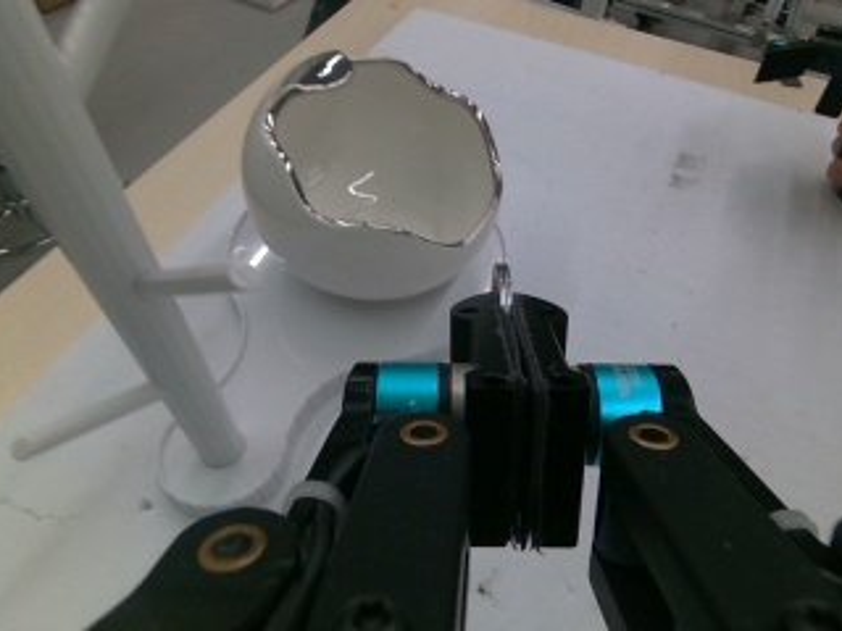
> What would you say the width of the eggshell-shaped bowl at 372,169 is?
Around 128 mm across.
